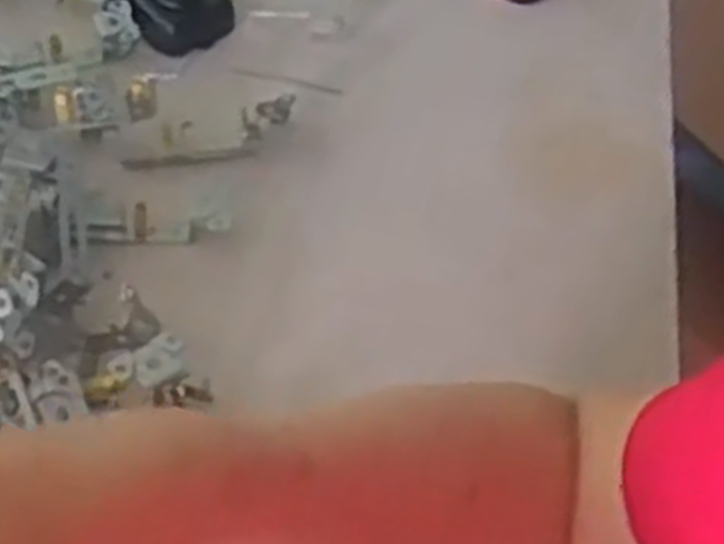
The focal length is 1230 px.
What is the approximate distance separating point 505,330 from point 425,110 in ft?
0.456

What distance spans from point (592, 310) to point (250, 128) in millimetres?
183

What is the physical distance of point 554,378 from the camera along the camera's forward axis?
1.899ft

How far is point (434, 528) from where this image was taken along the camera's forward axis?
35.1 cm

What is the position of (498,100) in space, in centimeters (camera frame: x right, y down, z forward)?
(7.2, -9.2, 66.6)

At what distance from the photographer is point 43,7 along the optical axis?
66.5 cm

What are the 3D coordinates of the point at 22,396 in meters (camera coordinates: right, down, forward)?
(-0.136, 0.050, 0.484)

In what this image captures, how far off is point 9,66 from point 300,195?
0.543 feet

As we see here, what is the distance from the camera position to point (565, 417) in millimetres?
412

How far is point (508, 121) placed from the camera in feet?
2.148

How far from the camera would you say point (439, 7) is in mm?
710

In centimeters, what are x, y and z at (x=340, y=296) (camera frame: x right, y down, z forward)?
(-1.1, 1.1, 57.4)

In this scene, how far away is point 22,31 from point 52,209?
15.3cm

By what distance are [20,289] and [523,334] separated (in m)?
0.230

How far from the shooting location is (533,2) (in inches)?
28.17

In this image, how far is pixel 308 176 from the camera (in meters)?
0.610

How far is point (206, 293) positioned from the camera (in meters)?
0.560

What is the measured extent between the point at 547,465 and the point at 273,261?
224mm
